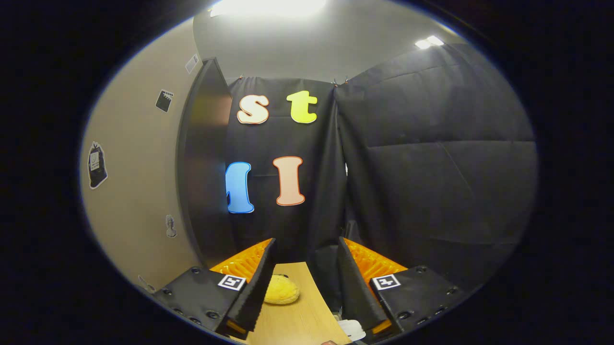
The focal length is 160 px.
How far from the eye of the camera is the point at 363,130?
651mm

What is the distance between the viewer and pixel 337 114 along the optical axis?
2.772 feet

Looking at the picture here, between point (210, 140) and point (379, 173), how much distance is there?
616mm

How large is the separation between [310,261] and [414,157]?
916 millimetres

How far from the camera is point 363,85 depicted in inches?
24.62

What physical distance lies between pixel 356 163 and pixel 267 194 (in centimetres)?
50.3

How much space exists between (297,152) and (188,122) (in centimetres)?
65.9

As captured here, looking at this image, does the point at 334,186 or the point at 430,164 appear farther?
the point at 334,186

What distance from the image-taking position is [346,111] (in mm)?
754

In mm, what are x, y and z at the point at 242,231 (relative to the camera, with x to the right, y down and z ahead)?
(-380, 360, 778)

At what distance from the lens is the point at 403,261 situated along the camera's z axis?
16.84 inches

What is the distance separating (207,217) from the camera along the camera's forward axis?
1.113 ft

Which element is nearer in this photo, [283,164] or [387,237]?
[387,237]

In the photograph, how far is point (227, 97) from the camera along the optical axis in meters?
0.45

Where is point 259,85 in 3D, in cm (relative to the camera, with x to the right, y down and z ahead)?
(-31.6, -66.5, 79.3)

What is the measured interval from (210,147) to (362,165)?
611mm

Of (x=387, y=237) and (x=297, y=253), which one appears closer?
(x=387, y=237)

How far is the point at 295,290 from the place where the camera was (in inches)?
16.91

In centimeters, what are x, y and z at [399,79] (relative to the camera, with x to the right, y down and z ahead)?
(38.1, -46.0, 43.2)

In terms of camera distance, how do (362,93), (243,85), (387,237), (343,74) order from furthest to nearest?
(343,74) → (243,85) → (362,93) → (387,237)

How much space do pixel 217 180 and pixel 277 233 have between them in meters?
0.55

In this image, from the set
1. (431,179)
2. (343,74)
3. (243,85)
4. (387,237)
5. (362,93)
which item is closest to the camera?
(431,179)

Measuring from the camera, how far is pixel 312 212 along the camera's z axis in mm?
885
